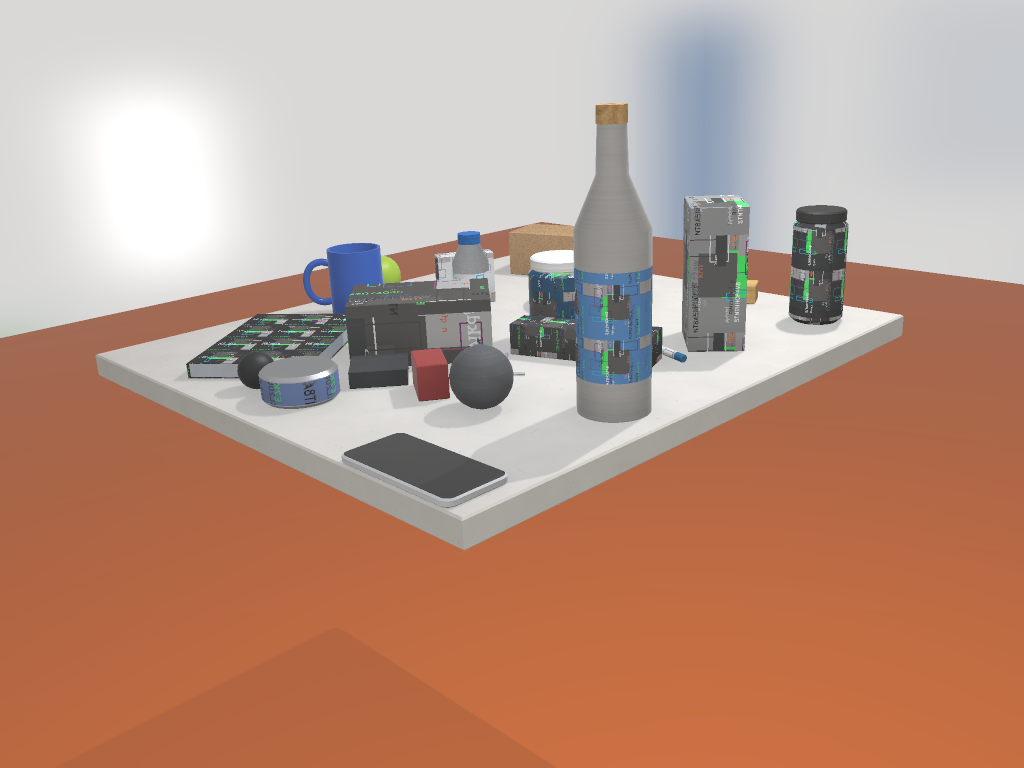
Estimate the distance between the camera and the box at (378, 370). Use millimetres. A rough figure will do.
=> 1103 mm
Estimate the camera's range to the bottle at (613, 284). Use millimetres. A rough figure will do.
=> 932 mm
Tell me how far into the scene the ball at (252, 368) sits, measured from the camera. Use millimetres. A rough figure will do.
=> 1095 mm
What's the camera's distance to the mug at (346, 272)? Use millimetres. A rough figure will do.
=> 1359 mm
